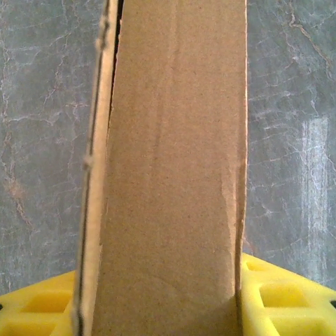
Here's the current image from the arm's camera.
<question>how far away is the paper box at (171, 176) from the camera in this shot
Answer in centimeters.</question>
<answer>7.3</answer>
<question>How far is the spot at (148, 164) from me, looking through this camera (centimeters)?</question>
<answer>7.3</answer>
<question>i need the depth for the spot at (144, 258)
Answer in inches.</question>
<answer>2.7</answer>
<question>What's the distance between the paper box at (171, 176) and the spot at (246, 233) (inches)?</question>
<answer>6.0</answer>
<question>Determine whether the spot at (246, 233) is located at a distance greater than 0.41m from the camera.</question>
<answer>No</answer>
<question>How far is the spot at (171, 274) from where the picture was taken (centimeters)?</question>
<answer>6.8</answer>
